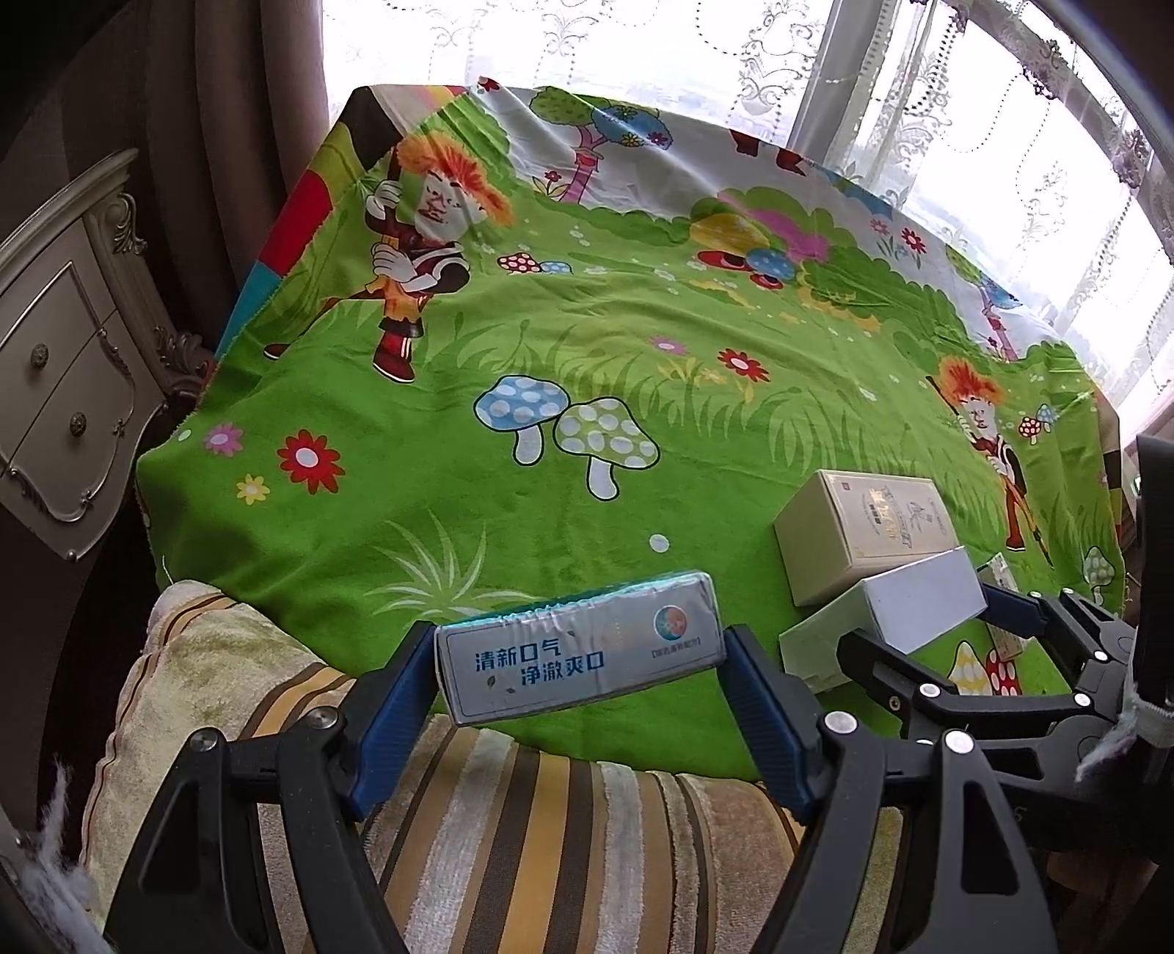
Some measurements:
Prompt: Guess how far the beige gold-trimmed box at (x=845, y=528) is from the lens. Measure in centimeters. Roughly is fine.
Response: That's 18 cm.

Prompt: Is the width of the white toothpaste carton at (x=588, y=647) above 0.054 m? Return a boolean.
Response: False

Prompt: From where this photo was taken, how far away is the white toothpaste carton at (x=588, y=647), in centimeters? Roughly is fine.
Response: 10 cm, roughly.

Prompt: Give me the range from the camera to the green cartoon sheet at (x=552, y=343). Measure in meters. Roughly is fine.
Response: Maybe 0.29 m.

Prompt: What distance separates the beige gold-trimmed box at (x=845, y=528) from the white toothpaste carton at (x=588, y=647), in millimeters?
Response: It's about 140 mm.

